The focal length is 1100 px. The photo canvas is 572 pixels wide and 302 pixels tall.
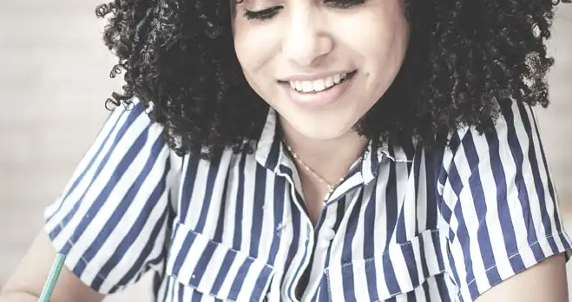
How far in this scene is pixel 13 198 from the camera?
2.25 m

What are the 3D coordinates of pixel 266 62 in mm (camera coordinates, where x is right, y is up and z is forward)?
(-17, 73, 914)

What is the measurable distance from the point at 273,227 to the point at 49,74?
52.4 inches

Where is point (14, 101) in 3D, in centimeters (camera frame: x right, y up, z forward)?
(-56, 10, 224)

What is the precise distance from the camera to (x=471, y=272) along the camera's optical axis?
0.92 m

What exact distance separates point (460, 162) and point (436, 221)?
71 millimetres

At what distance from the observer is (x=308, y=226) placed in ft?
3.36

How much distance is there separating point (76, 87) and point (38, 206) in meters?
0.26

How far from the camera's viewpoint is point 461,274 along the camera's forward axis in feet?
3.06

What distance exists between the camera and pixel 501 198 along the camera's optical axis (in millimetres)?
933

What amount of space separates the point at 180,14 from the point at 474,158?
0.29m

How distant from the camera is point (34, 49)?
224cm

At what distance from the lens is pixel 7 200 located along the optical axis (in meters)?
2.24

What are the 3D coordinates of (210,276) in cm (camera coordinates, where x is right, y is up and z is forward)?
(-7, -12, 104)

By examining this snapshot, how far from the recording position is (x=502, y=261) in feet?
2.96

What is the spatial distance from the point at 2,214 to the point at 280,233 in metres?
1.34

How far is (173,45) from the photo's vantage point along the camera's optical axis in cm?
100

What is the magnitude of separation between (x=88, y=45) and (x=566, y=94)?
130 centimetres

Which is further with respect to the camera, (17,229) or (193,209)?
(17,229)

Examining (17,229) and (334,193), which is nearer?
(334,193)
